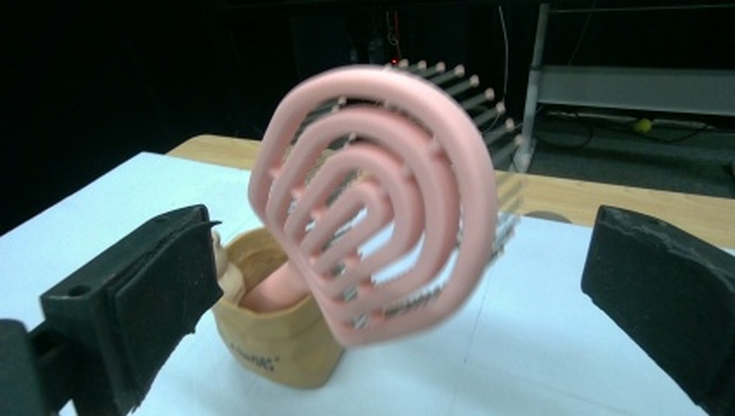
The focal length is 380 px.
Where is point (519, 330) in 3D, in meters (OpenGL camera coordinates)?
(0.100, -0.080, -0.245)

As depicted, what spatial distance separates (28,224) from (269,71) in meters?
1.100

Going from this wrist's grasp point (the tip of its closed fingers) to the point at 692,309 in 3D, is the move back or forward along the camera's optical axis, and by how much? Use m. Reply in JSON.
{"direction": "back", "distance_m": 0.046}

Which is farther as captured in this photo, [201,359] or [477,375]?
[201,359]

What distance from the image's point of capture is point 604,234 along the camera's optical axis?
83 mm

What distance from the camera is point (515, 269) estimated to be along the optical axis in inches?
11.25

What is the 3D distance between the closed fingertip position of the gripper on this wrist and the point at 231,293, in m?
0.127

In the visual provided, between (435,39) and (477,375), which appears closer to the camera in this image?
(477,375)

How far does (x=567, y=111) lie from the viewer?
6.193 feet

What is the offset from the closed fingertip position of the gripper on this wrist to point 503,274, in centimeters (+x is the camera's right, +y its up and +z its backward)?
(9.4, -4.4, -17.1)

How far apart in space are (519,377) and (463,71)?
1497 millimetres

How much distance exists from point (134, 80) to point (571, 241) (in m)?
1.347

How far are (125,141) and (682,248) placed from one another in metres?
1.431

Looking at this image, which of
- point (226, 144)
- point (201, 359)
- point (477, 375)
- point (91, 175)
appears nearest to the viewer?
point (477, 375)

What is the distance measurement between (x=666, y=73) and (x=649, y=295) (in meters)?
1.638

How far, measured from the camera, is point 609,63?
1.359 meters

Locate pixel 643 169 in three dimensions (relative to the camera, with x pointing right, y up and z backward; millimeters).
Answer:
(1125, 157, -1517)

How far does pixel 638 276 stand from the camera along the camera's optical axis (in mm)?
76

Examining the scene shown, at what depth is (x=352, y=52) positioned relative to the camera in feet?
5.558

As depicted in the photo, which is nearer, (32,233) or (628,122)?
(32,233)

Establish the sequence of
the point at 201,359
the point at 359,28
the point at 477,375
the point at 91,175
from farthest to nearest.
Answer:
1. the point at 359,28
2. the point at 91,175
3. the point at 201,359
4. the point at 477,375

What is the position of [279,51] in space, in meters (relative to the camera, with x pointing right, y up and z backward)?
(-0.307, 0.554, -1.328)

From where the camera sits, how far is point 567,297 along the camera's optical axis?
26.0 cm

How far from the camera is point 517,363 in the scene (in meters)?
0.228

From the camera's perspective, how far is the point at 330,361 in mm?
227

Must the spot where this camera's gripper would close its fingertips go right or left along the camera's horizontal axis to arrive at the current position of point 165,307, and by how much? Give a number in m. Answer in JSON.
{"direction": "left", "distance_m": 0.046}

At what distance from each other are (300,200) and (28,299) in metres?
0.346
